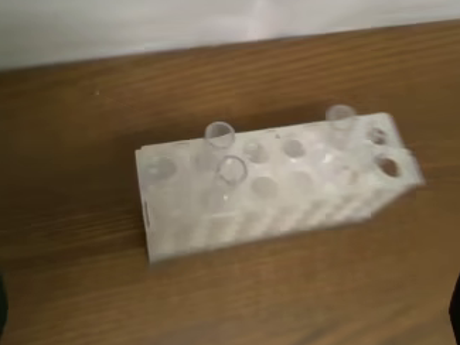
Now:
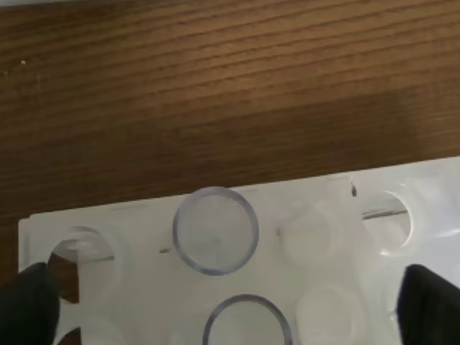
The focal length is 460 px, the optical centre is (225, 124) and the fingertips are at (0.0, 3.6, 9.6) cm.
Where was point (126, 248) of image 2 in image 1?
[181, 161]
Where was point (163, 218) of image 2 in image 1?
[195, 149]
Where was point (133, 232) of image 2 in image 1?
[183, 155]
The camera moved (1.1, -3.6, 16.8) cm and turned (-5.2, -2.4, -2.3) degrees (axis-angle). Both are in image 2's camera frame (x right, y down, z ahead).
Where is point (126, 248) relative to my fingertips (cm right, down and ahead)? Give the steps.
Match in image 1: (181, 161)
Lens distortion: small
Without the rotation = (181, 161) rotated by (5.2, 2.4, 2.3) degrees = (200, 118)
Shift in y = 118 - 248 = -130 px
Pixels from centre = 118 - 124 = -6 px
Depth = (focal length · move down - pixels from centre · move ahead) / shift = (460 · (-3.6) - (-6) · 16.8) / (-130) = (-1656 - (-100.8)) / (-130) = -1555.2 / (-130) = 12.0 cm
Right of the camera = (x - centre x) · depth / focal length = (126 - 225) · 12.0 / 460 = -2.6 cm
Down from the camera = (y - centre y) · depth / focal length = (248 - 124) · 12.0 / 460 = 3.2 cm
Offset = (right, down, depth) - fingertips = (-2.6, 3.2, 12.0) - (0.0, 3.6, 9.6) = (-2.6, -0.4, 2.4) cm
Between the fingers? no
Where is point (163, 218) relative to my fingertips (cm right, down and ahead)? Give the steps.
Match in image 1: (195, 149)
Lens distortion: small
Without the rotation = (195, 149) rotated by (5.2, 2.4, 2.3) degrees = (214, 106)
Shift in y = 106 - 218 = -112 px
Pixels from centre = 106 - 124 = -18 px
Depth = (focal length · move down - pixels from centre · move ahead) / shift = (460 · (-3.6) - (-18) · 16.8) / (-112) = (-1656 - (-302.4)) / (-112) = -1353.6 / (-112) = 12.1 cm
Right of the camera = (x - centre x) · depth / focal length = (163 - 225) · 12.1 / 460 = -1.6 cm
Down from the camera = (y - centre y) · depth / focal length = (218 - 124) · 12.1 / 460 = 2.5 cm
Offset = (right, down, depth) - fingertips = (-1.6, 2.5, 12.1) - (0.0, 3.6, 9.6) = (-1.6, -1.1, 2.5) cm
Between the fingers? no
